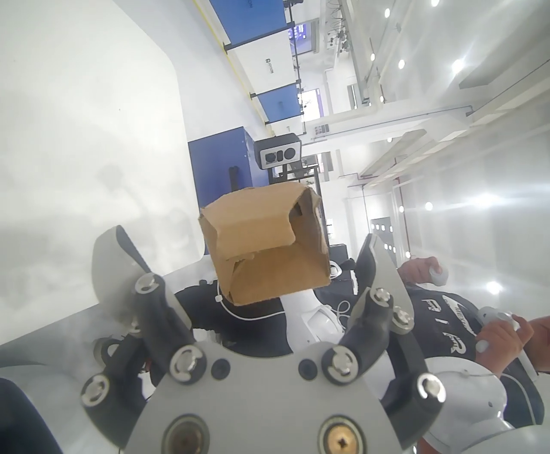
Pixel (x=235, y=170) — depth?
66.6 cm
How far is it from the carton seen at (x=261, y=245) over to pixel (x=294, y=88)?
518.5 cm
